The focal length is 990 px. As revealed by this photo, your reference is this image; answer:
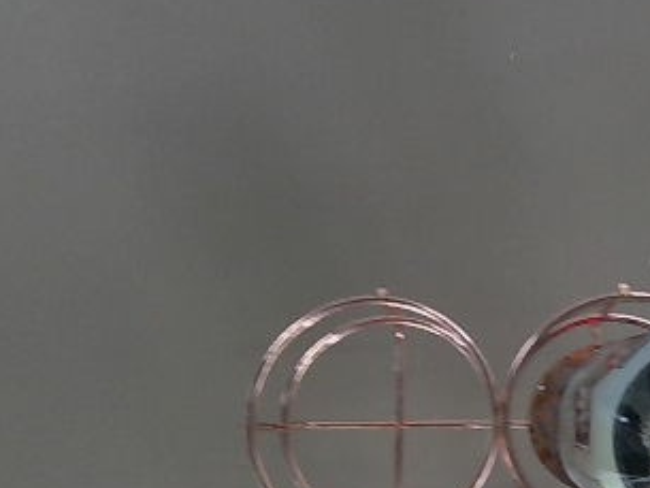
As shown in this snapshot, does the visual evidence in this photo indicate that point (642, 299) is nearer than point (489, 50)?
Yes

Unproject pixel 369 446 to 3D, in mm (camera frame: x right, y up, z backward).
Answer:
(23, -108, -524)

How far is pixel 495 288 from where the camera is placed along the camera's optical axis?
52.7cm

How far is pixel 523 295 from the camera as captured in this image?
20.61 inches

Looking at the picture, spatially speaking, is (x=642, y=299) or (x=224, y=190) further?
(x=224, y=190)

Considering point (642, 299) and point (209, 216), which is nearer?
point (642, 299)

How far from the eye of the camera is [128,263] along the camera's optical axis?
0.571 metres

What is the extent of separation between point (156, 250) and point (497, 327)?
0.638ft

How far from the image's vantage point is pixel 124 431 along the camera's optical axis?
55.3cm

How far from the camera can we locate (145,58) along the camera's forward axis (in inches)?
23.29

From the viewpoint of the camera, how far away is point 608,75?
537 mm

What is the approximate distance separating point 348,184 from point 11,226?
19.3 cm

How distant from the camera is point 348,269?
0.545 m

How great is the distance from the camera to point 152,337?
0.560 metres

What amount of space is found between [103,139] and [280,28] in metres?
0.118

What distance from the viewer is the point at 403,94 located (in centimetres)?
55.7

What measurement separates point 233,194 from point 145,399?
0.403 feet

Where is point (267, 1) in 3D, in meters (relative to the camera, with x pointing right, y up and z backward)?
(-0.031, 0.136, -0.584)

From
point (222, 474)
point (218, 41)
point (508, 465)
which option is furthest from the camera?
point (218, 41)

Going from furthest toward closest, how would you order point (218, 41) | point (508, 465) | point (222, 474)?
1. point (218, 41)
2. point (222, 474)
3. point (508, 465)

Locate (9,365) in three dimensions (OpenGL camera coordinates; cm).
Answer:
(-17.5, -6.9, -57.3)

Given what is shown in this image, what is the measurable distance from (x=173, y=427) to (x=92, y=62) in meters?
0.214

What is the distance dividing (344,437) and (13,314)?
7.88 inches
